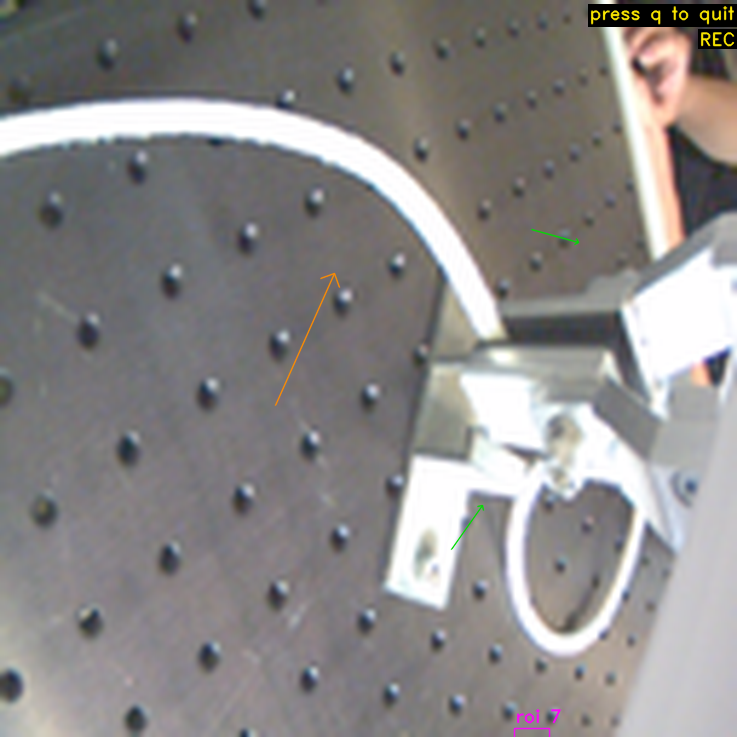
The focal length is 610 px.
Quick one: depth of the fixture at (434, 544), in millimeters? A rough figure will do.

207 mm.

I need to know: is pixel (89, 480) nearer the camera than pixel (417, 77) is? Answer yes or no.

Yes.

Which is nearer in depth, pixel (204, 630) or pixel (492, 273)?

Pixel (204, 630).

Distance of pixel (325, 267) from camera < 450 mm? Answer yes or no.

Yes.

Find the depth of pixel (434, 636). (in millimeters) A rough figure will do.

216 mm.

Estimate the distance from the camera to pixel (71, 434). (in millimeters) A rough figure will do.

138 mm.

